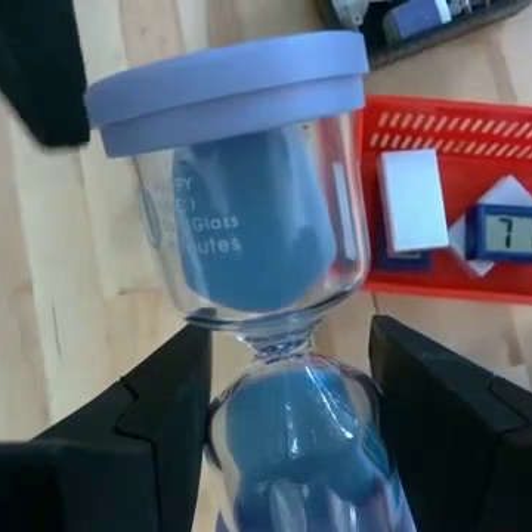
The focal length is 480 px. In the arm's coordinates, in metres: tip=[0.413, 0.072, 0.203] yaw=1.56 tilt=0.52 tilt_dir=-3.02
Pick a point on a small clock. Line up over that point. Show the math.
Small clock: at (517, 234)
Where the gripper would land: (300, 344)
Error right in the image ~ 0.136 m
Error up in the image ~ 0.063 m
Image right, in the arm's axes = (cos(yaw), sin(yaw)) = (cos(1.56), sin(1.56)) = (0.011, 1.000)
Image up, in the arm's axes = (-sin(yaw), cos(yaw)) = (-1.000, 0.011)
Move = error right * image right + error up * image up = 0.136 * (0.011, 1.000) + 0.063 * (-1.000, 0.011) = (-0.062, 0.137) m
New position = tip + move = (0.413, 0.072) + (-0.062, 0.137) = (0.351, 0.209) m
Length of the move = sqrt((-0.062)**2 + 0.137**2) = 0.150 m
Lined up to begin with (within 0.02 m)? 0.150 >= 0.02, so no
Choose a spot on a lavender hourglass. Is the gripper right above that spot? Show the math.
Lavender hourglass: at (244, 176)
Where the gripper would land: (300, 344)
Error right in the image ~ -0.008 m
Error up in the image ~ 0.022 m
Image right, in the arm's axes = (cos(yaw), sin(yaw)) = (cos(1.56), sin(1.56)) = (0.011, 1.000)
Image up, in the arm's axes = (-sin(yaw), cos(yaw)) = (-1.000, 0.011)
Move = error right * image right + error up * image up = -0.008 * (0.011, 1.000) + 0.022 * (-1.000, 0.011) = (-0.022, -0.008) m
New position = tip + move = (0.413, 0.072) + (-0.022, -0.008) = (0.391, 0.064) m
Length of the move = sqrt((-0.022)**2 + (-0.008)**2) = 0.023 m
Lined up (within 0.02 m)? 0.023 >= 0.02, so no
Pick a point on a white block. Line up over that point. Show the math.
White block: at (417, 200)
Where the gripper would land: (300, 344)
Error right in the image ~ 0.075 m
Error up in the image ~ 0.084 m
Image right, in the arm's axes = (cos(yaw), sin(yaw)) = (cos(1.56), sin(1.56)) = (0.011, 1.000)
Image up, in the arm's axes = (-sin(yaw), cos(yaw)) = (-1.000, 0.011)
Move = error right * image right + error up * image up = 0.075 * (0.011, 1.000) + 0.084 * (-1.000, 0.011) = (-0.083, 0.076) m
New position = tip + move = (0.413, 0.072) + (-0.083, 0.076) = (0.330, 0.148) m
Length of the move = sqrt((-0.083)**2 + 0.076**2) = 0.113 m
Lined up to begin with (within 0.02 m)? 0.113 >= 0.02, so no
